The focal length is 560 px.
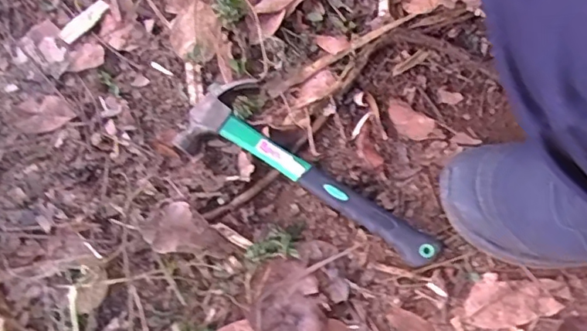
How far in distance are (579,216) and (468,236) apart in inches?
3.55

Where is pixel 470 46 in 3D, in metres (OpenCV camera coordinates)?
(0.177, -0.118, 0.555)

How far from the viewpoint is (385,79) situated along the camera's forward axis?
54.8 cm

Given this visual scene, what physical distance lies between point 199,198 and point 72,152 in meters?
0.130

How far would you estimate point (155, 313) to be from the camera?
19.71 inches

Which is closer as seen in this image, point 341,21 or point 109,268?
point 109,268

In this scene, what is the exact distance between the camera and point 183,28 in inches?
22.03

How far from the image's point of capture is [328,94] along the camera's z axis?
21.02 inches

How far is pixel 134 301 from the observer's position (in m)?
0.496

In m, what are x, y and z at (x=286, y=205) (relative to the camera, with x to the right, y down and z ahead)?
(-0.007, 0.038, 0.532)

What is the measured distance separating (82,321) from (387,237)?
10.90 inches

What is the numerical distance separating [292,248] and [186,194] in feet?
0.371

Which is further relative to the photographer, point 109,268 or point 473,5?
point 473,5

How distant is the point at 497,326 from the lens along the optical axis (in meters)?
0.495

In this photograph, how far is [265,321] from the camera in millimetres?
485

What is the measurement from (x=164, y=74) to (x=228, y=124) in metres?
0.091

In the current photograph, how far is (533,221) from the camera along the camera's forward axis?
464 millimetres

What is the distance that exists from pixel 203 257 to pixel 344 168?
15.5 cm

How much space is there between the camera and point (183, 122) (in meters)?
0.545

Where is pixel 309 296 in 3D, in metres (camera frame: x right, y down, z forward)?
(0.014, 0.117, 0.497)
